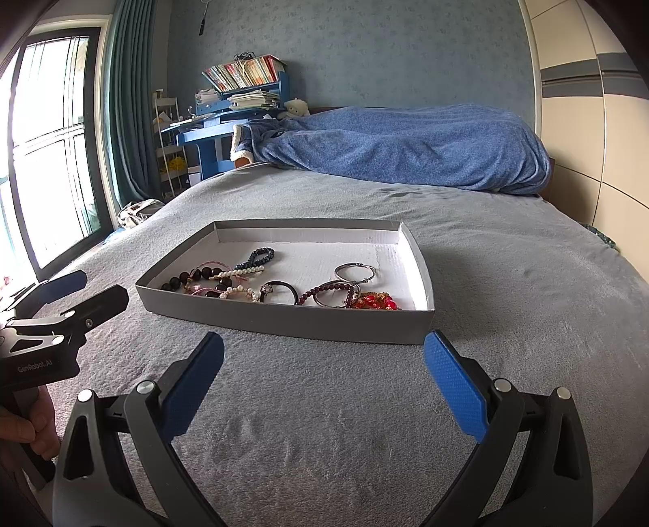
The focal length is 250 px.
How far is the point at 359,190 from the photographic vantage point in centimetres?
67.5

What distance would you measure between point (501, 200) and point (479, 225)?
0.36m

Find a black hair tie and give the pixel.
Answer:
(280, 289)

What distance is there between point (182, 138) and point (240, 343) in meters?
1.83

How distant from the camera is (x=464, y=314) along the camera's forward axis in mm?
217

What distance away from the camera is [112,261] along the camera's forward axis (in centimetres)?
33.1

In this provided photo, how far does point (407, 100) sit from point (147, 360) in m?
1.86

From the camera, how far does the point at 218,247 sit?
14.57 inches

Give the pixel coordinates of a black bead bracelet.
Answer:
(191, 278)

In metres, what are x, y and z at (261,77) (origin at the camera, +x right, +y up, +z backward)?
(-0.419, 1.320, -1.345)

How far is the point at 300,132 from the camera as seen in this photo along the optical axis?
40.21 inches

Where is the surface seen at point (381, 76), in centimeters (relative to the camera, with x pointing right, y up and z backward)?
(41.3, 130.8, -132.4)

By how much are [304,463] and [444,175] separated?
94.8cm

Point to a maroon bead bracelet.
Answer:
[323,287]

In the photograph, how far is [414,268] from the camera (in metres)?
0.26

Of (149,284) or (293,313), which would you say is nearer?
(293,313)

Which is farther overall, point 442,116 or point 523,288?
point 442,116

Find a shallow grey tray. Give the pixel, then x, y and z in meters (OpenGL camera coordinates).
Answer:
[284,322], at (-0.030, -0.045, -0.196)

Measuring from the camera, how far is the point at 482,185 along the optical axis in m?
0.74

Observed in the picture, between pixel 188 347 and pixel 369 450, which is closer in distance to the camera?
pixel 369 450

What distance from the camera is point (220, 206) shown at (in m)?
0.59
